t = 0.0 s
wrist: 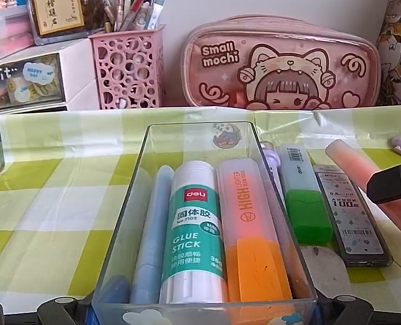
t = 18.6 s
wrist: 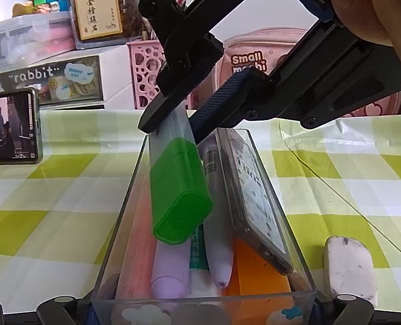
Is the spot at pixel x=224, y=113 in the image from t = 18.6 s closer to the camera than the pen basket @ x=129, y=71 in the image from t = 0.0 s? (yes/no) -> Yes.
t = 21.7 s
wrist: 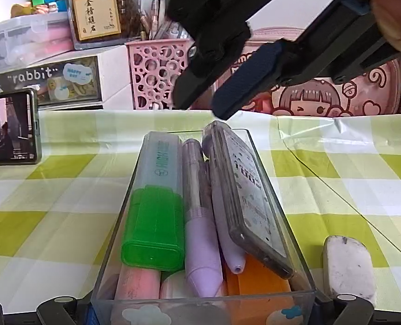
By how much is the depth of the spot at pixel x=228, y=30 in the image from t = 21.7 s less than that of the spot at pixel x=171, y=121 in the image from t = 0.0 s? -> 18.2 centimetres.
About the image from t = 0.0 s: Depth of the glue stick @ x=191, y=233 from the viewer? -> 14.8 centimetres.
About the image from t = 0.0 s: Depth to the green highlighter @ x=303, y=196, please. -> 20.2 centimetres.
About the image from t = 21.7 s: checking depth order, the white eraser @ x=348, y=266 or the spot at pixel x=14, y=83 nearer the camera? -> The white eraser @ x=348, y=266.
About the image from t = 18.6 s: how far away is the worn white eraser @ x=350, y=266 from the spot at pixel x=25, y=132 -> 30.3 centimetres.
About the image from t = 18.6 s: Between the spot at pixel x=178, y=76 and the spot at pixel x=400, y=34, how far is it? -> 9.5 centimetres.
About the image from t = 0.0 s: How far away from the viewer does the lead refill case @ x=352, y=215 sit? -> 19.5 centimetres.
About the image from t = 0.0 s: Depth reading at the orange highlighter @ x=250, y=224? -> 15.1 centimetres.
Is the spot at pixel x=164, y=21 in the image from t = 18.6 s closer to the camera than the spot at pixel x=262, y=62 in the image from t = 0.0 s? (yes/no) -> Yes.
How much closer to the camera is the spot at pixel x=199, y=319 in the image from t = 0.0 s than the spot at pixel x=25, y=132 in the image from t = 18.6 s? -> 21.5 centimetres.
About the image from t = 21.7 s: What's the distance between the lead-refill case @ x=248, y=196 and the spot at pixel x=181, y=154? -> 7.1 centimetres.
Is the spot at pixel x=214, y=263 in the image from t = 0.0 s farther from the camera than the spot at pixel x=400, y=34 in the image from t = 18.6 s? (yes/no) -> Yes.
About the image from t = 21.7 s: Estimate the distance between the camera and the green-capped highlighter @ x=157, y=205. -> 13.6 centimetres.
